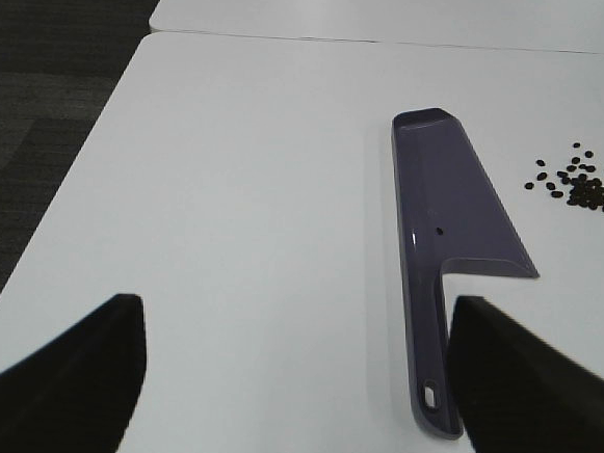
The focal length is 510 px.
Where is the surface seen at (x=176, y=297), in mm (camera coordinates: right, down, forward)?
(-102, 58, 423)

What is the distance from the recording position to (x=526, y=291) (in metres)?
0.434

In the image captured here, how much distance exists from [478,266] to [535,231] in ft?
0.238

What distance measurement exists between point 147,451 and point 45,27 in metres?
2.142

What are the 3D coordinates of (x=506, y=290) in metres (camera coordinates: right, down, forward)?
(0.170, 0.053, 0.434)

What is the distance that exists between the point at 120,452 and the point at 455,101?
1.584 feet

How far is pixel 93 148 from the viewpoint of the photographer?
530mm

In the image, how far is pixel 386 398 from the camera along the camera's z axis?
37.6 centimetres

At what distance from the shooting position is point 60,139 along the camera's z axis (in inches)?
63.90

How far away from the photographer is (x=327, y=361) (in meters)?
0.392

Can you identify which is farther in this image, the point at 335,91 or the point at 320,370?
the point at 335,91

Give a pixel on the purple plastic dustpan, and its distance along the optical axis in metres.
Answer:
[447,209], 0.485 metres

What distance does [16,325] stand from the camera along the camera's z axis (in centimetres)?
40.7

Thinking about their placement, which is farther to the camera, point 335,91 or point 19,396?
point 335,91

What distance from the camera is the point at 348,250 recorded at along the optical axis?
45.5 cm

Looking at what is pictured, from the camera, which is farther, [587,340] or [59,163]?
[59,163]

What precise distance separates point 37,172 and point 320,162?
4.248 ft

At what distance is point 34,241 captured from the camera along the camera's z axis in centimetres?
45.8
